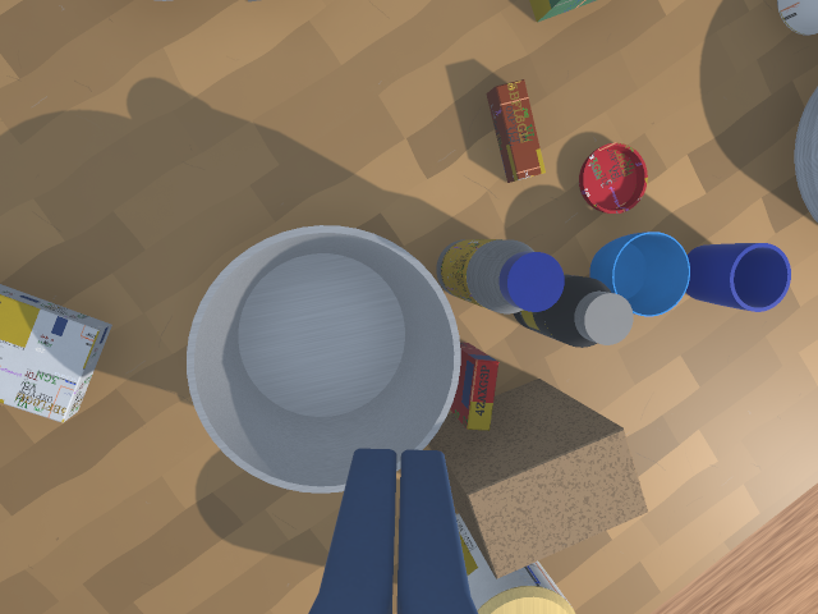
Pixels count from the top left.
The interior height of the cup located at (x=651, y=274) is 4 centimeters.
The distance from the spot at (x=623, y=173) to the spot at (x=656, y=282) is 8 centimeters.
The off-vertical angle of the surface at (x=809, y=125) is 5 degrees.
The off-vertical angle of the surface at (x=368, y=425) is 12 degrees.
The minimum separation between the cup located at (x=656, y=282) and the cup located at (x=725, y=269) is 2 centimeters.
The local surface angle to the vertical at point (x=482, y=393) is 90 degrees.
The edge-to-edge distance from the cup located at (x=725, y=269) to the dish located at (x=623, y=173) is 6 centimeters.
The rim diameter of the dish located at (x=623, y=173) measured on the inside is 5 centimeters.
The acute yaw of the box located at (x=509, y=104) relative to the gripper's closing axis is 73 degrees.
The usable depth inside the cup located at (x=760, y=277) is 5 centimeters.
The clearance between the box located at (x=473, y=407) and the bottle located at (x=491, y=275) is 3 centimeters.
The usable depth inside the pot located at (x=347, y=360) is 9 centimeters.
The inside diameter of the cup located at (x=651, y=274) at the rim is 6 centimeters.
